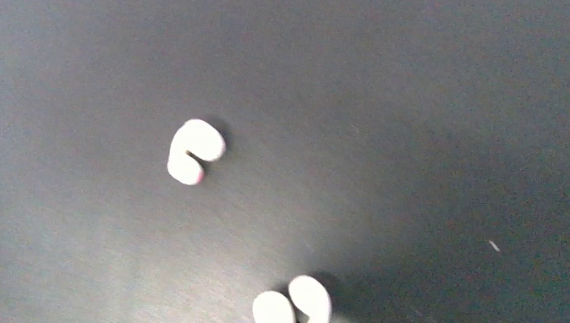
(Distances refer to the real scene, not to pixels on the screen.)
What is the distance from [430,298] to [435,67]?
0.089 meters

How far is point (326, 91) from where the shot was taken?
0.160 meters

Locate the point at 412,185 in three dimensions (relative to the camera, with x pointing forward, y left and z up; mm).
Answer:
(144, -49, -9)

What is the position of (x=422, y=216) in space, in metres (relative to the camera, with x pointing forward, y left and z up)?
(0.141, -0.051, -0.021)

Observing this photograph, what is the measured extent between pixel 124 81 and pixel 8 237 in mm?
113

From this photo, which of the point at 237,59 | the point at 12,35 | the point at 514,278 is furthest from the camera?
the point at 12,35

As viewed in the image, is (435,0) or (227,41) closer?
(435,0)

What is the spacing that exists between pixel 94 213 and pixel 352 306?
135 millimetres

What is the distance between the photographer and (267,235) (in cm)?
15.7

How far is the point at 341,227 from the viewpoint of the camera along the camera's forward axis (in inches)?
5.85

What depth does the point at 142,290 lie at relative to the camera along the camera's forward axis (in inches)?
6.69

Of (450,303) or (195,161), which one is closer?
(450,303)

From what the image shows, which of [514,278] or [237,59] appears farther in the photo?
[237,59]

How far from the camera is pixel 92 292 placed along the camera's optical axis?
0.584 ft

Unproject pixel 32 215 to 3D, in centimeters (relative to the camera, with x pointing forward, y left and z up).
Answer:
(19.9, 14.3, -3.0)

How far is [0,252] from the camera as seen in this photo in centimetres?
20.1

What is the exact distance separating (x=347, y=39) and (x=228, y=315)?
0.130 metres

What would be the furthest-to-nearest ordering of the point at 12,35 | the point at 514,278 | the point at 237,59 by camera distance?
1. the point at 12,35
2. the point at 237,59
3. the point at 514,278

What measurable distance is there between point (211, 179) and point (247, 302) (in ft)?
0.184

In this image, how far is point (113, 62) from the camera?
0.656 feet

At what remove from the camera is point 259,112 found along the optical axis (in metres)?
0.168

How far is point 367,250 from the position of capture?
144mm

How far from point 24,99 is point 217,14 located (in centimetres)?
13.8
